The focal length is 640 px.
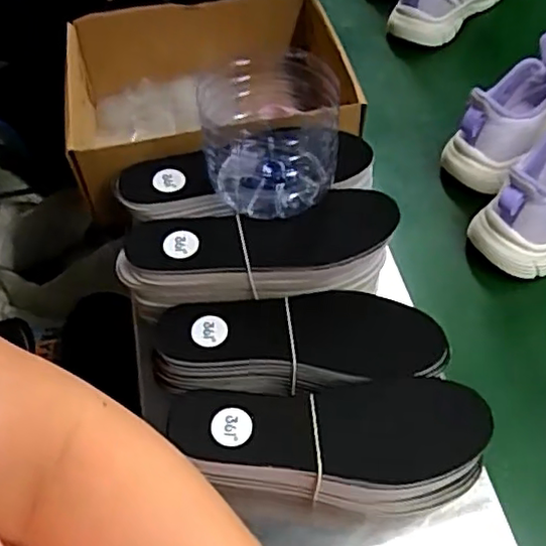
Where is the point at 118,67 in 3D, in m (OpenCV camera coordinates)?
(-0.172, -0.228, 0.710)

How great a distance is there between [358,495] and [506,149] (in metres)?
0.383

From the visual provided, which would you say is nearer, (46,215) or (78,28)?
(78,28)

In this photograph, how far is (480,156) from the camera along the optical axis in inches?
25.11

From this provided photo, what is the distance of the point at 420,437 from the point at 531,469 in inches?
5.38

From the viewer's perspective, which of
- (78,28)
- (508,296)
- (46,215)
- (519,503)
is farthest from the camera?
(46,215)

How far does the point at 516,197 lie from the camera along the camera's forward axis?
54.0cm

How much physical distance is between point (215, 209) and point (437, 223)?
10.50 inches

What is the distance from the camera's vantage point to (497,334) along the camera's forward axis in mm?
573

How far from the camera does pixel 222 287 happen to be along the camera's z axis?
19.57 inches

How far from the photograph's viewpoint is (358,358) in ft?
1.536

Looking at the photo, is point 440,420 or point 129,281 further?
point 129,281

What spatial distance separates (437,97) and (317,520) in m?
0.521

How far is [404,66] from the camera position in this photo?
32.61 inches

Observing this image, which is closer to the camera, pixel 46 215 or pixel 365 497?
pixel 365 497

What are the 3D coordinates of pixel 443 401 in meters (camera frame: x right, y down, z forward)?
(0.116, 0.087, 0.439)

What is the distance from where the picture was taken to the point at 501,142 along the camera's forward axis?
2.072 feet

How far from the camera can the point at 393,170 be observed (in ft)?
2.349

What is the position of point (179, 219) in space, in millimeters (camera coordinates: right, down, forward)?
(-76, -44, 522)

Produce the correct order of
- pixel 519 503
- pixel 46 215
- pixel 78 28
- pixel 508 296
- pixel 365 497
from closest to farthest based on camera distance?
pixel 365 497 < pixel 519 503 < pixel 508 296 < pixel 78 28 < pixel 46 215

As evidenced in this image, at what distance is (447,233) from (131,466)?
470 mm

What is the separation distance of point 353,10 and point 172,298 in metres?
0.593

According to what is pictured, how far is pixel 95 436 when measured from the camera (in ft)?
0.919
